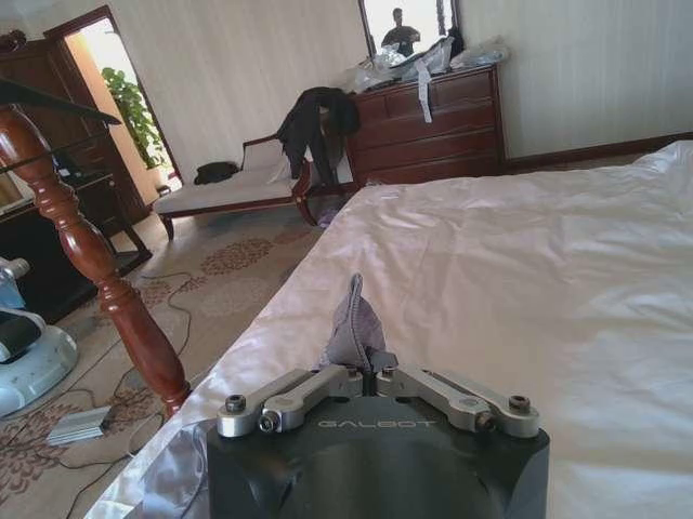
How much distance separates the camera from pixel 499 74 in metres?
3.162

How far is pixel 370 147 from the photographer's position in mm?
3276

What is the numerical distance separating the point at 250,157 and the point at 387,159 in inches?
59.46

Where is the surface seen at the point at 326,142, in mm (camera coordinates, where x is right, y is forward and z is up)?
(-120, 3334, 949)

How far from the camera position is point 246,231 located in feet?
12.376

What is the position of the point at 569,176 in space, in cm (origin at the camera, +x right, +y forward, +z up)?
(79.9, 148.1, 30.3)

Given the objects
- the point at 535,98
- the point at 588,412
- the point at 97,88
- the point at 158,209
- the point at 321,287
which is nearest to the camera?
the point at 588,412

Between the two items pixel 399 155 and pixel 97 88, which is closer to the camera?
pixel 399 155

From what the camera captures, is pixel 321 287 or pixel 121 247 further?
pixel 121 247

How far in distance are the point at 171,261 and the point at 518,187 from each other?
9.726 feet

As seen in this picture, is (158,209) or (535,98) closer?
(535,98)

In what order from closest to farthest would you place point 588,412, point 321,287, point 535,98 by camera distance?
point 588,412, point 321,287, point 535,98

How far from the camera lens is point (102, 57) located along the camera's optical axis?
4774 mm

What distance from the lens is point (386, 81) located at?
3.060 metres

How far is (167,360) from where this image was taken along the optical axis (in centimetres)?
104.4

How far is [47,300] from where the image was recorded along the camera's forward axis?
308.0cm

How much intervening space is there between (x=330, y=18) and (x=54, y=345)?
3011 mm

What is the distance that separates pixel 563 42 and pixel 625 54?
0.405 metres

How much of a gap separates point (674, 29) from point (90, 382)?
4114 mm

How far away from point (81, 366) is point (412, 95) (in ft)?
8.932

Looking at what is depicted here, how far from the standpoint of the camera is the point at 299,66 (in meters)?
3.629

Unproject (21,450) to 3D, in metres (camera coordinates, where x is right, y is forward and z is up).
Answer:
(-1.440, 1.889, -0.846)

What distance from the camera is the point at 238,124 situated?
4105 millimetres
